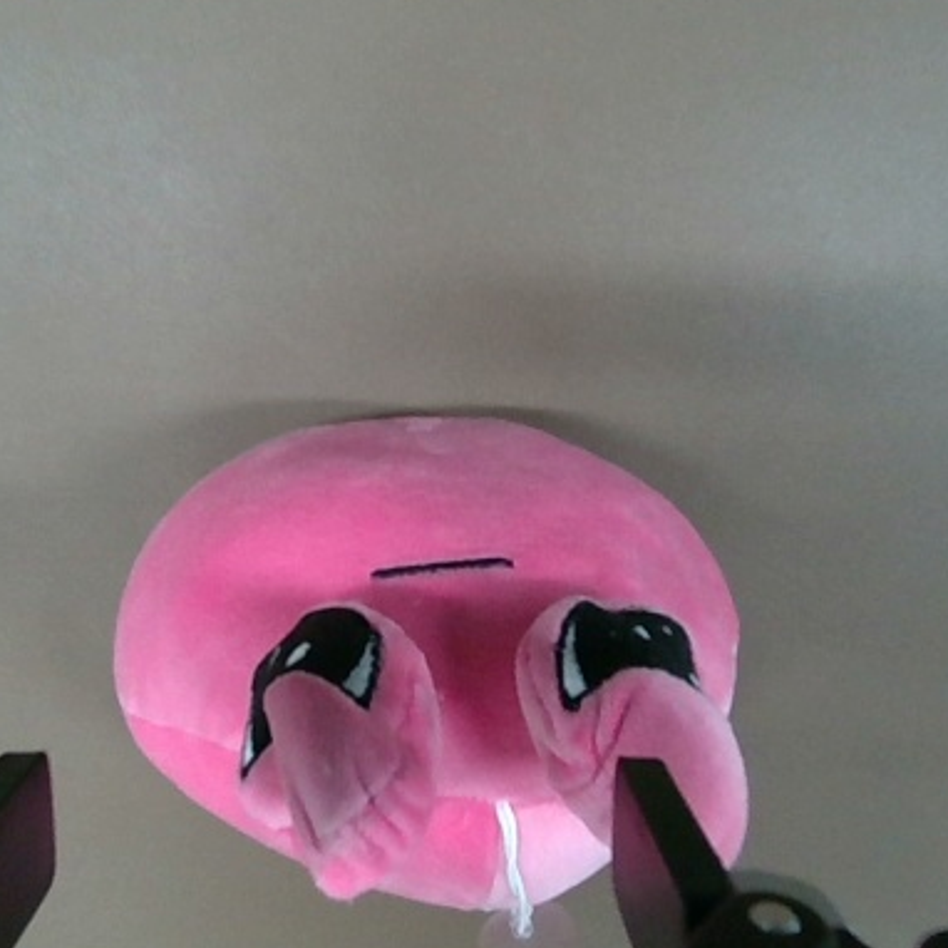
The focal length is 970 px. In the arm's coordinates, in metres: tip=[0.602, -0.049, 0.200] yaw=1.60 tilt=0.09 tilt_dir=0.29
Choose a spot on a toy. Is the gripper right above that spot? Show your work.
Toy: pixel (403, 636)
Spot straight below the gripper: (334, 781)
Gap right in the picture: about 0.013 m
Gap up in the picture: about 0.016 m
Picture right, in the arm's axes = (cos(yaw), sin(yaw)) = (cos(1.60), sin(1.60)) = (-0.029, 1.000)
Picture up, in the arm's axes = (-sin(yaw), cos(yaw)) = (-1.000, -0.029)
Move = gap right * picture right + gap up * picture up = 0.013 * (-0.029, 1.000) + 0.016 * (-1.000, -0.029) = (-0.016, 0.013) m
Goal = tip + move = (0.602, -0.049) + (-0.016, 0.013) = (0.586, -0.036) m
Distance to move = sqrt((-0.016)^2 + 0.013^2) = 0.021 m
Lined up (within 0.02 m)? 0.021 >= 0.02, so no
